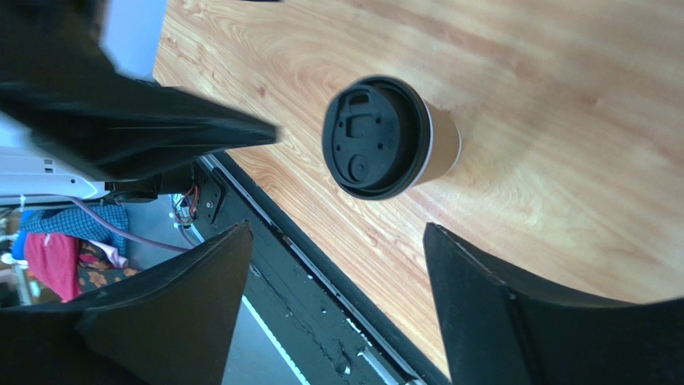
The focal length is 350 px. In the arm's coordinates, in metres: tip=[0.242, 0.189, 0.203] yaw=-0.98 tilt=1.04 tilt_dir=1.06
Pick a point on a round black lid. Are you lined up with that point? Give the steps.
Round black lid: at (376, 129)
Going straight down, the gripper lands at: (473, 209)
Error right in the image ~ -0.030 m
Error up in the image ~ 0.058 m
Image right, in the arm's axes = (cos(yaw), sin(yaw)) = (cos(-0.98), sin(-0.98)) = (0.557, -0.830)
Image up, in the arm's axes = (-sin(yaw), cos(yaw)) = (0.830, 0.557)
Move = error right * image right + error up * image up = -0.030 * (0.557, -0.830) + 0.058 * (0.830, 0.557) = (0.031, 0.057) m
Target = tip + move = (0.242, 0.189) + (0.031, 0.057) = (0.273, 0.246) m
Distance to move = sqrt(0.031**2 + 0.057**2) = 0.065 m
Lined up (within 0.02 m)? 0.065 >= 0.02, so no
